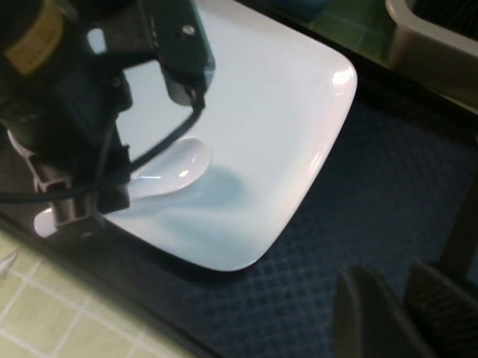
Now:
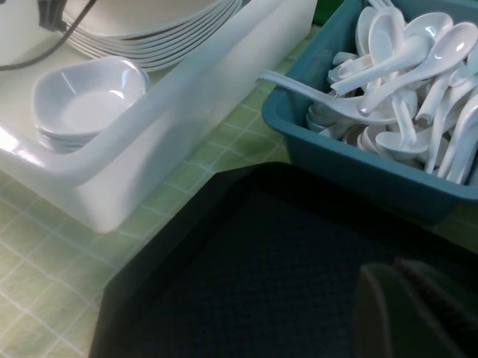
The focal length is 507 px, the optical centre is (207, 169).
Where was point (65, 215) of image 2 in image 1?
out of view
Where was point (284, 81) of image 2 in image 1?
out of view
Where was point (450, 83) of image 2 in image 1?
out of view
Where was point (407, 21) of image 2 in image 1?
out of view
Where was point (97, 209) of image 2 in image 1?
out of view
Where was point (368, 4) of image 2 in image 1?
out of view
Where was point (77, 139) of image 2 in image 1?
out of view
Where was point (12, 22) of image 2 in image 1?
out of view
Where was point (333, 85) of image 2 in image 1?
out of view
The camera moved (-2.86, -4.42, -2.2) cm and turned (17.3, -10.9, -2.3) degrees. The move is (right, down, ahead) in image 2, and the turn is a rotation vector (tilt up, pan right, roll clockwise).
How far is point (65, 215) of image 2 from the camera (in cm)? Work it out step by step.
In image 1: out of view, so can't triangulate
Depth ≈ 55.7 cm
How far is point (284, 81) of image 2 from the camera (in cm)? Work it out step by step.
In image 1: out of view, so can't triangulate
Depth ≈ 53.4 cm
